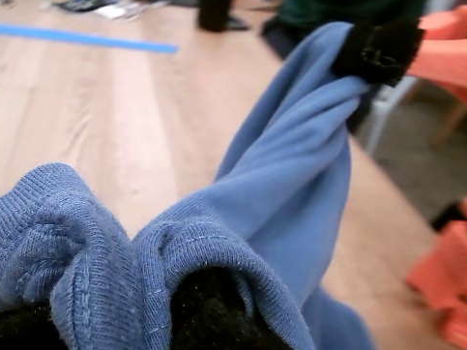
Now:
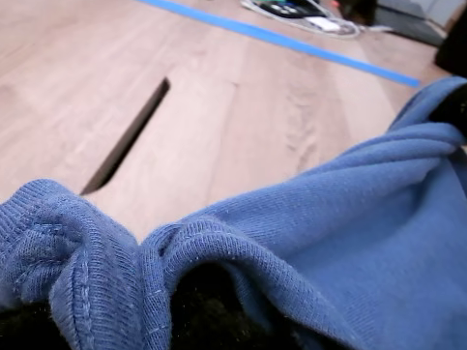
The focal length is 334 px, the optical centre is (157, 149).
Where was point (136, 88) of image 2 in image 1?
out of view
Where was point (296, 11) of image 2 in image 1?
[89, 3]
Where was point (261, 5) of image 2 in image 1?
[59, 4]
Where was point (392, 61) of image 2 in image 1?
[163, 34]
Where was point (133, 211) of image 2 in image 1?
out of view
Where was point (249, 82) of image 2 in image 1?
[42, 85]
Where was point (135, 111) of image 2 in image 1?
out of view
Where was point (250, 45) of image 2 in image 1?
[46, 49]
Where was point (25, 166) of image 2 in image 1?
out of view
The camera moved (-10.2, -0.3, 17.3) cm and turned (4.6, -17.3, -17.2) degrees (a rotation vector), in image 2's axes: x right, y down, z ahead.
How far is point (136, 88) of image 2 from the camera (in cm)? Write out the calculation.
Same point in image 1: out of view, so can't triangulate
Estimated depth ≈ 35.7 cm
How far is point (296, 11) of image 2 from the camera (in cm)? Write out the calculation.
Same point in image 1: (89, 3)
Lens distortion: small
With the camera's turn undone = (89, 3) rotated by (-4.6, 17.3, 17.2) degrees = (231, 35)
Parallax in x = 231 − 296 = -65 px
Pixels from centre = 231 − 157 = 74 px
Depth = (focal length × move right − pixels from centre × move ahead) / parallax = (334 × (-10.2) − 74 × 17.3) / (-65) = (-3406.8 − 1280.2) / (-65) = -4687 / (-65) = 72.1 cm
